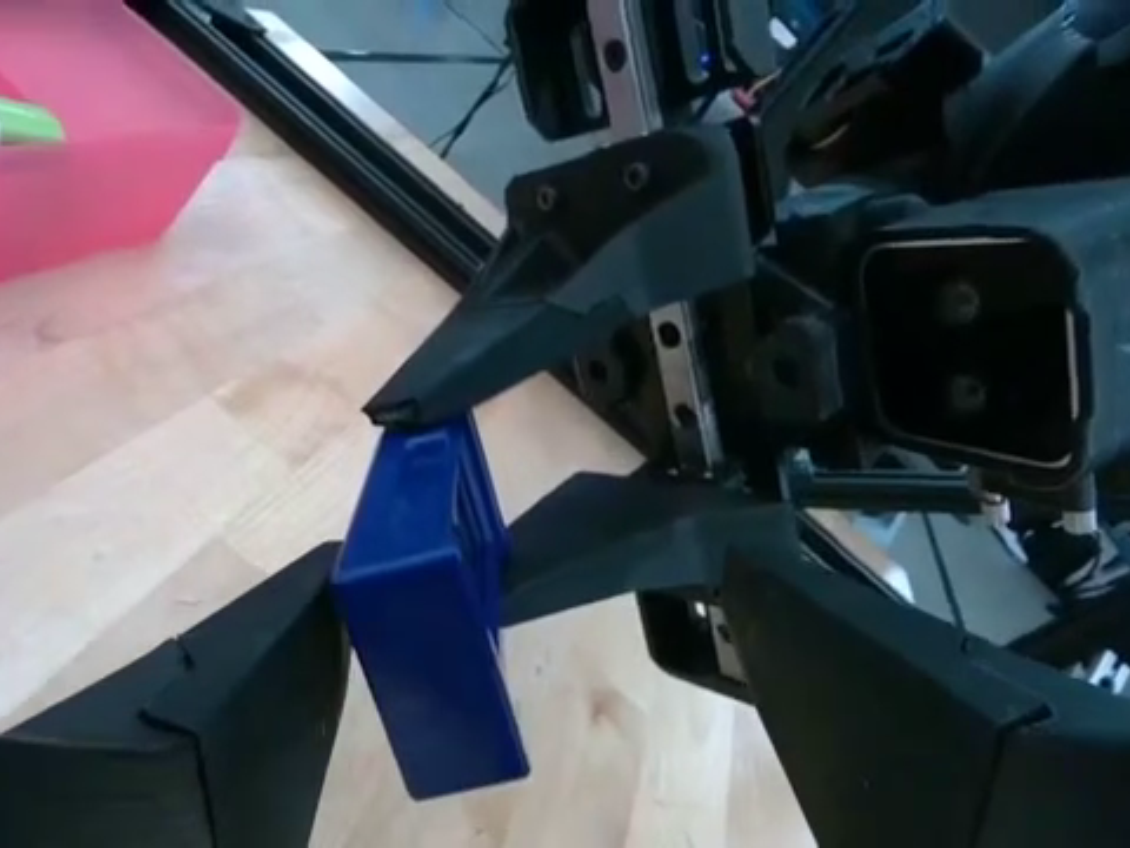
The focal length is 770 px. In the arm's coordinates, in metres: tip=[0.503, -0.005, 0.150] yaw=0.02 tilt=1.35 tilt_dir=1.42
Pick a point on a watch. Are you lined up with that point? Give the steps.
Watch: pixel (427, 601)
Spot straight below the gripper: (500, 600)
Gap right in the image ≈ -0.018 m
Gap up in the image ≈ -0.016 m
Image right, in the arm's axes = (cos(yaw), sin(yaw)) = (cos(0.02), sin(0.02)) = (1.000, 0.020)
Image up, in the arm's axes = (-sin(yaw), cos(yaw)) = (-0.020, 1.000)
Move = gap right × image right + gap up × image up = -0.018 × (1.000, 0.020) + (-0.016) × (-0.020, 1.000) = (-0.018, -0.016) m
New position = tip + move = (0.503, -0.005) + (-0.018, -0.016) = (0.485, -0.021) m
Length of the move = √((-0.018)² + (-0.016)²) = 0.024 m
Lined up (within 0.02 m)? 0.024 ≥ 0.02, so no
